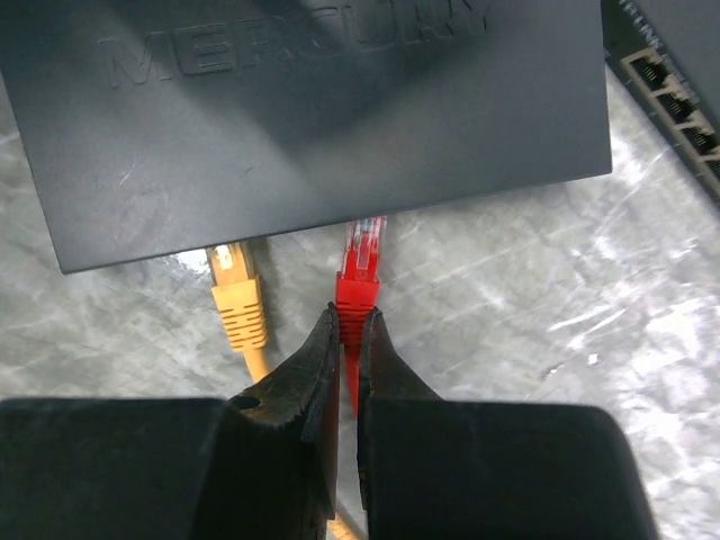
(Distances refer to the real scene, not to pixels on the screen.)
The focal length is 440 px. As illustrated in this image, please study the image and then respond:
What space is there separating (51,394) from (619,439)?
0.560 ft

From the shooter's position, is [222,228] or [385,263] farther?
[385,263]

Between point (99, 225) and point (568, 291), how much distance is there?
0.153m

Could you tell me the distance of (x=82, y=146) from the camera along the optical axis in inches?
4.39

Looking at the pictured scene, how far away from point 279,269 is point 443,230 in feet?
0.189

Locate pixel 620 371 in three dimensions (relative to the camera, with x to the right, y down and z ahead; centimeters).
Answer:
(9.8, 4.1, 17.1)

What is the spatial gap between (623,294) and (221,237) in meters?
0.145

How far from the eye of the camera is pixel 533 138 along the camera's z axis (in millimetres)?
125

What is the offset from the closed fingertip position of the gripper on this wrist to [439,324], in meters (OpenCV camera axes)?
(0.031, 0.002, 0.009)

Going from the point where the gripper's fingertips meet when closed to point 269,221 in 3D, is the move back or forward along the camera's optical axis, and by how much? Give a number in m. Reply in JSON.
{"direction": "back", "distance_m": 0.029}

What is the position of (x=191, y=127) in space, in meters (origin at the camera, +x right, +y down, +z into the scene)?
(-0.046, -0.036, 0.114)

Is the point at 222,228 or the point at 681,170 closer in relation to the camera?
the point at 222,228

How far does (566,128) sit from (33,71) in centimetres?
14.0

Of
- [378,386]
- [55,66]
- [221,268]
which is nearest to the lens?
[378,386]

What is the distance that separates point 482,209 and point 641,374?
94mm

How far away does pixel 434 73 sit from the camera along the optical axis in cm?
11.9

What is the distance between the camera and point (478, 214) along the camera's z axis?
15.4 cm

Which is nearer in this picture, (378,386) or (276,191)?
(378,386)

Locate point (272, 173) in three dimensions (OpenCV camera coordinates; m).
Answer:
(-0.026, -0.025, 0.119)

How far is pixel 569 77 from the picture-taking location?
0.123 meters

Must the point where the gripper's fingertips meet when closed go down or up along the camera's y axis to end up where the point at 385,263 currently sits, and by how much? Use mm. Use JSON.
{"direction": "up", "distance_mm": 20}

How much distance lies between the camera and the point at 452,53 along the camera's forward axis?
11.9cm

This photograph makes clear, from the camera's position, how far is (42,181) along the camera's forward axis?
11.2 cm

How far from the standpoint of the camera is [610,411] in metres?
0.173

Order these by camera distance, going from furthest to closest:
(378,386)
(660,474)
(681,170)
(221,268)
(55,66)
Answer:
(660,474) > (681,170) > (221,268) > (55,66) > (378,386)

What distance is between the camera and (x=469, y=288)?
15.8 centimetres

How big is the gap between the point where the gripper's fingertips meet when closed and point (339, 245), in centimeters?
2.6
